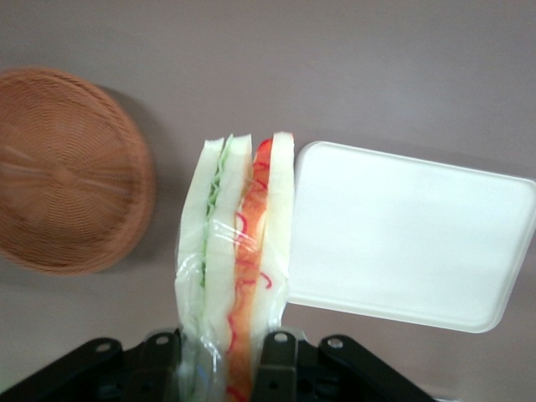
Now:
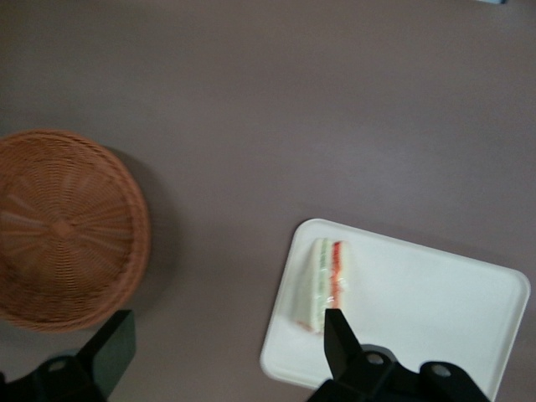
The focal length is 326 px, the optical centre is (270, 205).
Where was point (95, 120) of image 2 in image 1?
[78, 56]
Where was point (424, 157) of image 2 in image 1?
[431, 66]
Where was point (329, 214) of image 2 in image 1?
[334, 137]
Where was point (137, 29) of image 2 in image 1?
out of view
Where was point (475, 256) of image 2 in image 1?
[486, 168]
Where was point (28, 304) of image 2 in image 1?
[43, 251]
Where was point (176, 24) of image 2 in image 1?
out of view
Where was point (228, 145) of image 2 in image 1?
[222, 71]
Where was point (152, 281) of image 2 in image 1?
[161, 220]
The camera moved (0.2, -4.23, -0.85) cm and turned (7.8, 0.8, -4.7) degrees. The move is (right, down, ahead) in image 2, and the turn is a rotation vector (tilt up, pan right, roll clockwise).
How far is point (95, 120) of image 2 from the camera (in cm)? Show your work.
Match in image 1: (78, 56)
Lens distortion: small
Without the rotation = (78, 56) rotated by (-7.8, -0.8, 4.7) degrees = (93, 91)
Shift in y = 91 − 120 = -29 px
Pixels from centre = 91 − 205 = -114 px
Depth = (focal length × move down − pixels from centre × move ahead) ÷ shift = (326 × (-4.23) − (-114) × (-0.85)) ÷ (-29) = (-1378.98 − 96.9) ÷ (-29) = -1475.88 ÷ (-29) = 50.9 cm
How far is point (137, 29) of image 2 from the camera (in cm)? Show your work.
Match in image 1: out of view, so can't triangulate
Depth ≈ 49.3 cm
